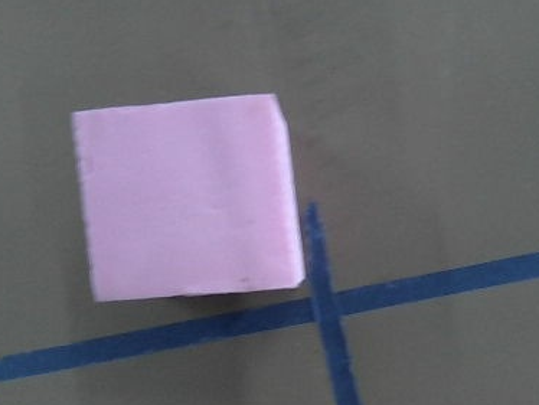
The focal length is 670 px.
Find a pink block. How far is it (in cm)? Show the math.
Pixel: (189, 196)
Edge pixels: (83, 208), (293, 189)
Span in pixels = sqrt((293 - 83)**2 + (208 - 189)**2) = 211 px
Real span ~ 6.5 cm
Distance = focal length * real span / span in pixels = 670 * 6.5 / 211 = 20.6 cm
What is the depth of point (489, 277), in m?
0.259
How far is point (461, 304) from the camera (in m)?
0.260
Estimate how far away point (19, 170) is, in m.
0.265
